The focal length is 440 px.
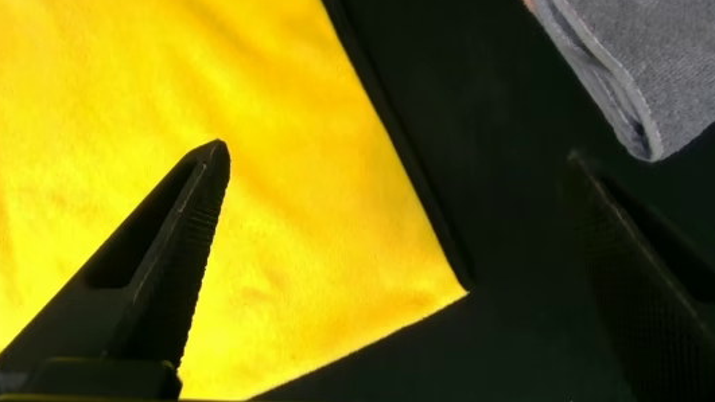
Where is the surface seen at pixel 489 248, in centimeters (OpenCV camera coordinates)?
(7.6, 2.7, 25.3)

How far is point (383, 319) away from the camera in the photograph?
0.854ft

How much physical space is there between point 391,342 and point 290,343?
61mm

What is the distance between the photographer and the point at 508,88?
9.27 inches

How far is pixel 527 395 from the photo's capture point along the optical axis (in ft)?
0.89

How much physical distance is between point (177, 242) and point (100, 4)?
20.2cm

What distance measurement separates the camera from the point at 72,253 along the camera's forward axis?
0.25 m

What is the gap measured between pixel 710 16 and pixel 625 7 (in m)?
0.04

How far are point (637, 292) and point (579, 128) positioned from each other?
174 mm

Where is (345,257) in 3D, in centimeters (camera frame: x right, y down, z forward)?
(-0.7, 3.3, 25.2)

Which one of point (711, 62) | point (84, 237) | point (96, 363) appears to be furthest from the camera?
point (84, 237)

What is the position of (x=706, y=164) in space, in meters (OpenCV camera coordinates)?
(0.193, -0.020, 0.242)

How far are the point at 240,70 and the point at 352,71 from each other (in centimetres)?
6.0

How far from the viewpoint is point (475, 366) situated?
0.880 ft

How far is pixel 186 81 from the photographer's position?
23.3 cm

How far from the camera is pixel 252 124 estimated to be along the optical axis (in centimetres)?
23.7

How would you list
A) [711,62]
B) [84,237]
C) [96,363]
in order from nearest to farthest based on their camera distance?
[96,363], [711,62], [84,237]

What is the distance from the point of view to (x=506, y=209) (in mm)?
248

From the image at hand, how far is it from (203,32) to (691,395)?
0.24 meters

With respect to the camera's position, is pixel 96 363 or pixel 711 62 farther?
pixel 711 62

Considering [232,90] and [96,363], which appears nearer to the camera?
[96,363]

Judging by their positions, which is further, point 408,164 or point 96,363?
point 408,164

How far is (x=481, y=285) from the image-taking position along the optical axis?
0.26m
